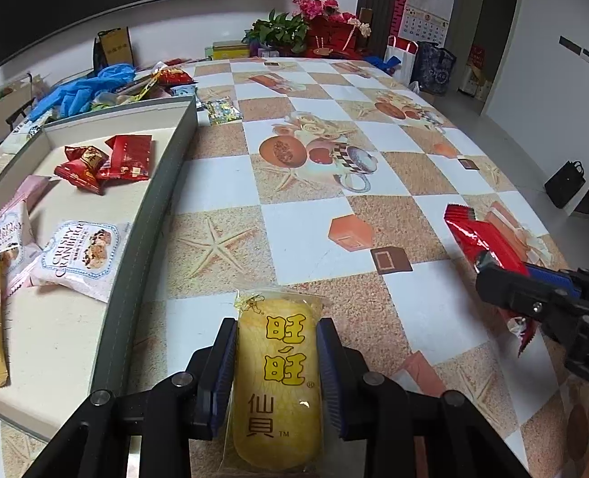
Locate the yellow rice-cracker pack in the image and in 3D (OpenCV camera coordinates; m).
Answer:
[277,382], at (-0.006, 0.055, 0.096)

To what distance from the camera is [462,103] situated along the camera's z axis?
2.370 meters

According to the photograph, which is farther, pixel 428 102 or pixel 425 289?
pixel 428 102

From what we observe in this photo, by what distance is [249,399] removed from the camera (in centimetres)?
9.0

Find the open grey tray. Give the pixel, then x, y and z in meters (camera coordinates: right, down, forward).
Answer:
(157, 201), at (-0.084, -0.024, 0.157)

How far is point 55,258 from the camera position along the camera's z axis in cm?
11.7

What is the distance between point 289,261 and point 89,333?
0.404 ft

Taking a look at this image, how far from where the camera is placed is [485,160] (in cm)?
28.5

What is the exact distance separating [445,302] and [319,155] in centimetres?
15.8

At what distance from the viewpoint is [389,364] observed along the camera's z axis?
0.416ft

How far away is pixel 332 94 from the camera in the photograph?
1.144 feet

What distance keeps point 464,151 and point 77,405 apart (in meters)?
0.427

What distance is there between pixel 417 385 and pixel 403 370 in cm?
1.2

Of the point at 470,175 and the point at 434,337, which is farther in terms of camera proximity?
the point at 470,175

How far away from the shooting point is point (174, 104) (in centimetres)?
23.5

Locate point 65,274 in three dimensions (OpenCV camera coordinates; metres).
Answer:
(-0.124, 0.017, 0.113)

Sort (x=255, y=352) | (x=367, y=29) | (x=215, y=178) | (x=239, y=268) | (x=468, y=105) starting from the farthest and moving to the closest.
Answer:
(x=468, y=105) > (x=367, y=29) > (x=215, y=178) > (x=239, y=268) > (x=255, y=352)

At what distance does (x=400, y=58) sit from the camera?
4.019 feet

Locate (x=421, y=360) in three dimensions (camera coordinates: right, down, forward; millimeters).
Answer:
(70, 64, 129)
